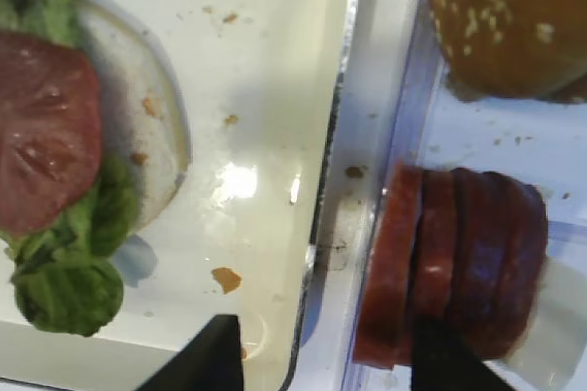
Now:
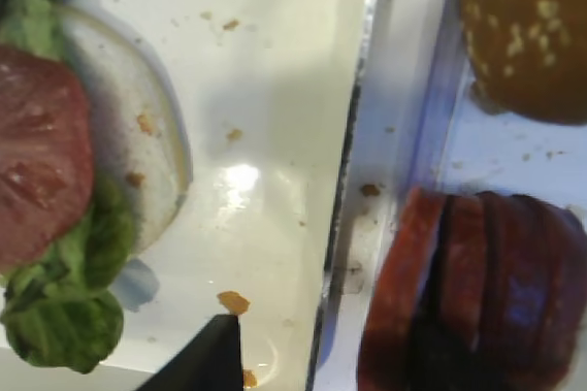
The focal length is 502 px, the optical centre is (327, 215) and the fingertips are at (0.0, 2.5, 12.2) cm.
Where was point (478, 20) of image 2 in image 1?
[443, 8]
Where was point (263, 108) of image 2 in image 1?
[258, 95]
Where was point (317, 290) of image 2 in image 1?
[303, 263]
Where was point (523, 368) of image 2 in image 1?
[485, 321]
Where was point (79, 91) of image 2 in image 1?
[92, 75]
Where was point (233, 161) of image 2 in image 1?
[229, 144]
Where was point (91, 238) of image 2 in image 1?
[97, 211]
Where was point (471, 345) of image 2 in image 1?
[445, 299]
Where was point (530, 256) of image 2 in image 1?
[492, 219]
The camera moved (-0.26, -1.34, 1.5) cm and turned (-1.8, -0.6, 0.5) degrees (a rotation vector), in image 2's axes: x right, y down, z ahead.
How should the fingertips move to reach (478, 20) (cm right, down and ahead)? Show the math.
Same point in image 1: (443, 8)
Lens distortion: small
Without the rotation = (443, 8) rotated by (1.8, 0.6, -0.5) degrees = (448, -12)
Shift in y = -12 - 20 = -32 px
Pixels from centre = -12 - 215 = -227 px
Depth = (focal length · move down - pixels from centre · move ahead) / shift = (502 · (-1.34) - (-227) · 1.5) / (-32) = (-672.68 - (-340.5)) / (-32) = -332.18 / (-32) = 10.4 cm
Right of the camera = (x - centre x) · depth / focal length = (478 - 327) · 10.4 / 502 = 3.1 cm
Down from the camera = (y - centre y) · depth / focal length = (20 - 215) · 10.4 / 502 = -4.0 cm
From the fingertips = (right, down, depth) - fingertips = (3.1, -4.0, 10.4) - (0.0, 2.5, 12.2) = (3.1, -6.5, -1.8) cm
Would the fingertips close on that exact spot? no
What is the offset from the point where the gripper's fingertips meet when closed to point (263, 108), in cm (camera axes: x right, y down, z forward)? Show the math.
Same point in image 1: (258, 95)
Lens distortion: small
Without the rotation = (258, 95) rotated by (1.8, 0.6, -0.5) degrees = (262, 79)
Shift in y = 79 - 108 = -29 px
Pixels from centre = 79 - 215 = -136 px
Depth = (focal length · move down - pixels from centre · move ahead) / shift = (502 · (-1.34) - (-136) · 1.5) / (-29) = (-672.68 - (-204)) / (-29) = -468.68 / (-29) = 16.2 cm
Right of the camera = (x - centre x) · depth / focal length = (263 - 327) · 16.2 / 502 = -2.1 cm
Down from the camera = (y - centre y) · depth / focal length = (108 - 215) · 16.2 / 502 = -3.5 cm
From the fingertips = (right, down, depth) - fingertips = (-2.1, -3.5, 16.2) - (0.0, 2.5, 12.2) = (-2.1, -6.0, 4.0) cm
Would the fingertips close on that exact spot? no
